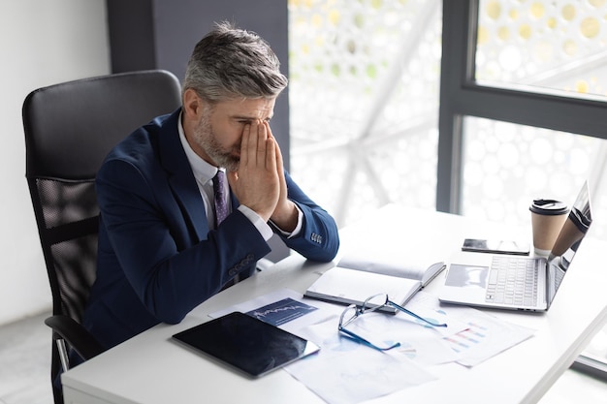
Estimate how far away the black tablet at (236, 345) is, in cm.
155.6
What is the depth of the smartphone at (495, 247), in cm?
208.2
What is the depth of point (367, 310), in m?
1.708
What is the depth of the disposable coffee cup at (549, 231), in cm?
201.8
